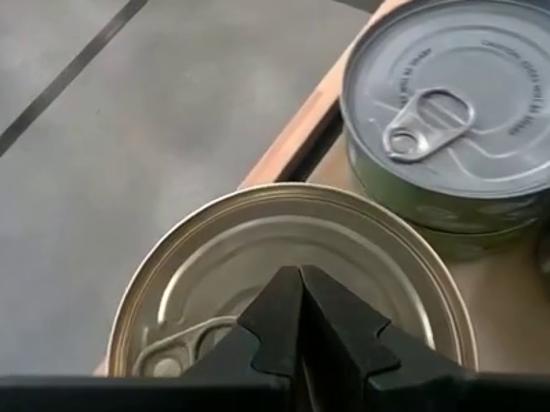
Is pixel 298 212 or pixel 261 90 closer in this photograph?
pixel 298 212

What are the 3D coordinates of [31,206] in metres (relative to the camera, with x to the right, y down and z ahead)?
(-0.767, 0.000, 1.376)

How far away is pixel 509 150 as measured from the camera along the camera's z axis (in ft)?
0.44

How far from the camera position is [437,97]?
5.73 inches

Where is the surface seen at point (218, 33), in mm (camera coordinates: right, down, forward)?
(-196, -595, 1541)

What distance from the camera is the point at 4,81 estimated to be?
64.85 inches

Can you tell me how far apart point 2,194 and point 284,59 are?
1013 millimetres

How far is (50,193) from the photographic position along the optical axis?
1380 mm

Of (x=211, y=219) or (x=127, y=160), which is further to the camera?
(x=127, y=160)

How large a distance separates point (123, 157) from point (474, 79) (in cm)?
136.4

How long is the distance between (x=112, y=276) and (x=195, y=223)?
3.911 ft

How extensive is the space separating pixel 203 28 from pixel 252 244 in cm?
159.7

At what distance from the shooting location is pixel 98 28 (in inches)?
65.85

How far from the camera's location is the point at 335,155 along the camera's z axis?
0.22 meters

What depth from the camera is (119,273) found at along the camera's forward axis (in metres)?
1.22

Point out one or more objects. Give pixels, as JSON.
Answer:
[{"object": "gold-topped tin", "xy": [219, 269]}]

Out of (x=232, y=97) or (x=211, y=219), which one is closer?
(x=211, y=219)

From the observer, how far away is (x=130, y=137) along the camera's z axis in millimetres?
1424
